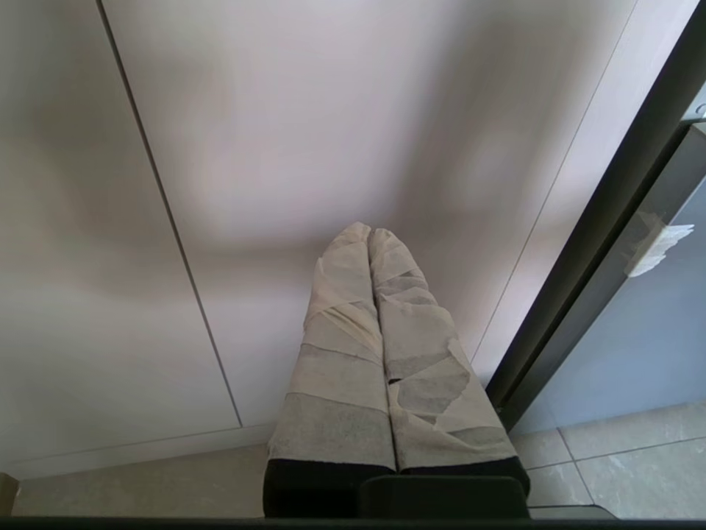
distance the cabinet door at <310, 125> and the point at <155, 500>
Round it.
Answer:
Approximately 85 cm.
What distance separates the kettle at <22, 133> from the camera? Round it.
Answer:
No kettle in this image.
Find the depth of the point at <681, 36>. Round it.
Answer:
Approximately 51 cm.
